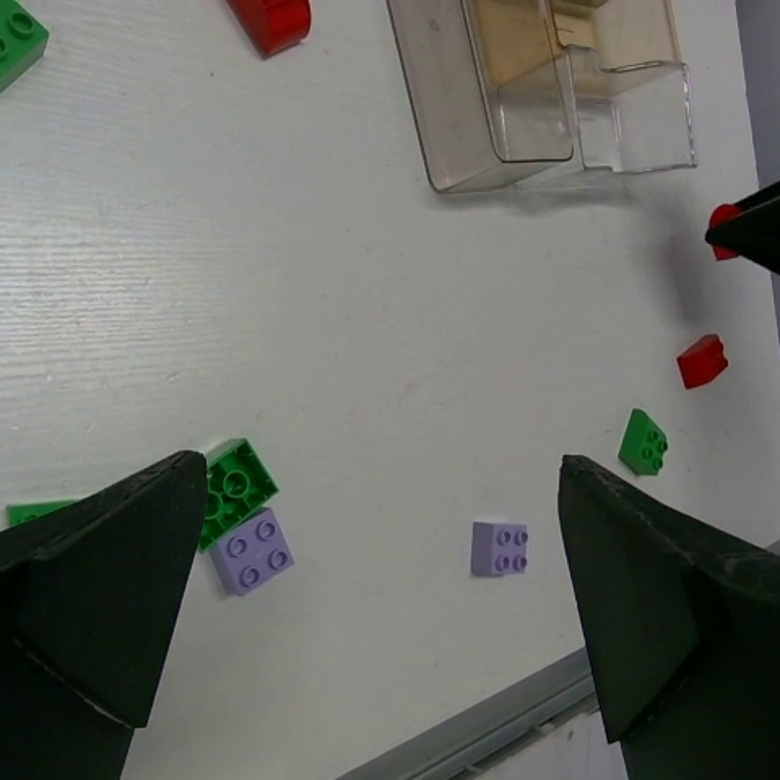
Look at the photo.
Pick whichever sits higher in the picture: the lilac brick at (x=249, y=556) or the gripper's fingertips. the gripper's fingertips
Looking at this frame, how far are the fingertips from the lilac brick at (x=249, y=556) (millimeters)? approximately 181 mm
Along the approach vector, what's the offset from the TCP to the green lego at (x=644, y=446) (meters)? approximately 0.216 m
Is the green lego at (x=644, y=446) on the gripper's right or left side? right
